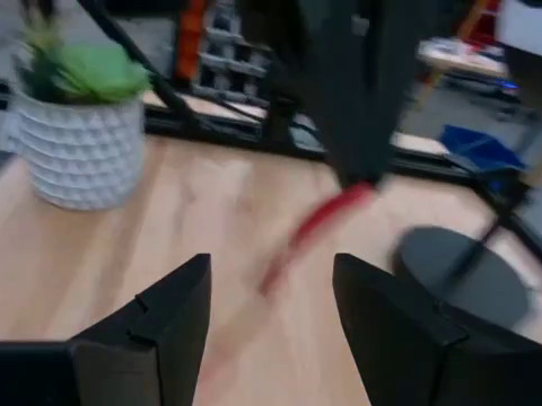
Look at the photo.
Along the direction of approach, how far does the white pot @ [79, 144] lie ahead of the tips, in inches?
Roughly 10.5 in.
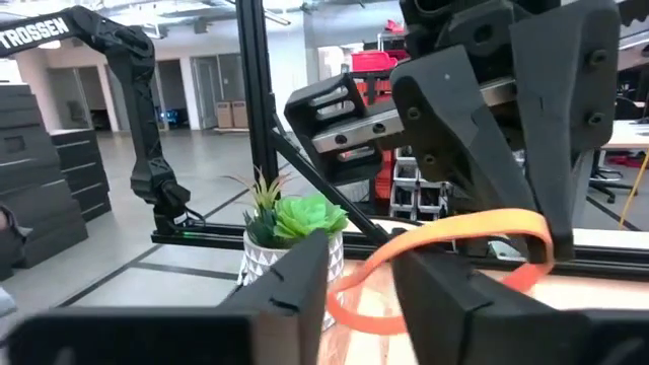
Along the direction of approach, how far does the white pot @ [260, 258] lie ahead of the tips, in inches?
Roughly 9.3 in.
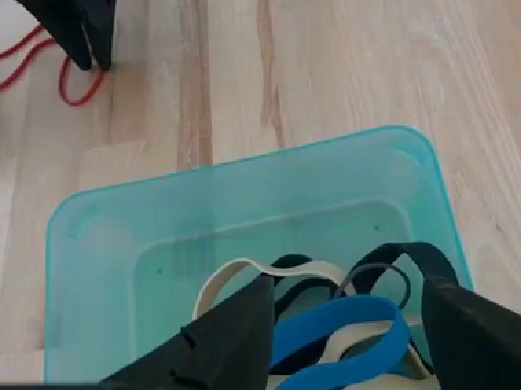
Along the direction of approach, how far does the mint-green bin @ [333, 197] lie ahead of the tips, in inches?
Roughly 6.2 in.
